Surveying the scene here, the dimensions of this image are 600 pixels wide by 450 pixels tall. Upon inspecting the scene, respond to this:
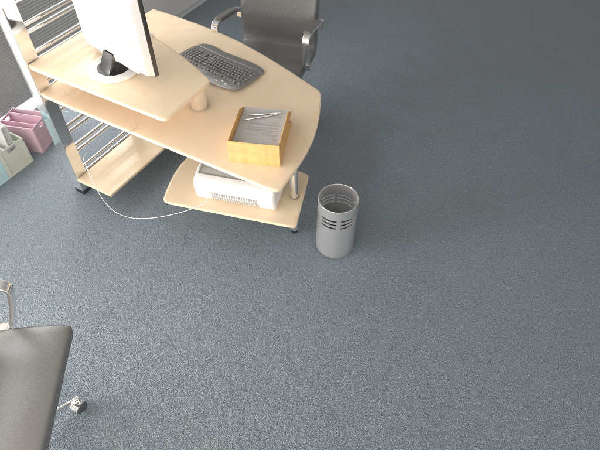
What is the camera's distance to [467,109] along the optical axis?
12.2ft

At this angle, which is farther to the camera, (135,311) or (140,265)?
(140,265)

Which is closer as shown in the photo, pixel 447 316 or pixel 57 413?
pixel 57 413

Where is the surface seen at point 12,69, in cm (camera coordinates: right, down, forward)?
(-190, -103, 344)

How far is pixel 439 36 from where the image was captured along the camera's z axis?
4.38 metres

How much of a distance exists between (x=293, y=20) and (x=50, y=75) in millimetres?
1464

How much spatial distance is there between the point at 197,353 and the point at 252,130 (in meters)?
1.08

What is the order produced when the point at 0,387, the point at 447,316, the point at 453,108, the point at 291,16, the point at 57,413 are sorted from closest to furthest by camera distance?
the point at 0,387, the point at 57,413, the point at 447,316, the point at 291,16, the point at 453,108

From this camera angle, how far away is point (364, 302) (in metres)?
2.66

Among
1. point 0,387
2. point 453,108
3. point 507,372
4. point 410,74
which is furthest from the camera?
point 410,74

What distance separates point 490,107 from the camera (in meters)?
3.74

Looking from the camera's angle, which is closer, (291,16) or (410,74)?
(291,16)

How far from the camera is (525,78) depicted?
13.1 feet

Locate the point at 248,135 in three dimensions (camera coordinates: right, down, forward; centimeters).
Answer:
(-22, -39, 227)

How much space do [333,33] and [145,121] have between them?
2478 millimetres

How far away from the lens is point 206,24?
4490 mm

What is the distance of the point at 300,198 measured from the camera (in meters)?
2.75

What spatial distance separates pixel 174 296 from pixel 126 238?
1.66 ft

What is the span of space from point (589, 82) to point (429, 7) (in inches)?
61.4

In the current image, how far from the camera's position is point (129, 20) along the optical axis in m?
2.14

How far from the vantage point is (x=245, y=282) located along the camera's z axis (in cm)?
274

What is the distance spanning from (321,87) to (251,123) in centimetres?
171

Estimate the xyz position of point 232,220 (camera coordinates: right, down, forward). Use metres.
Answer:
(-0.39, -0.03, 3.02)
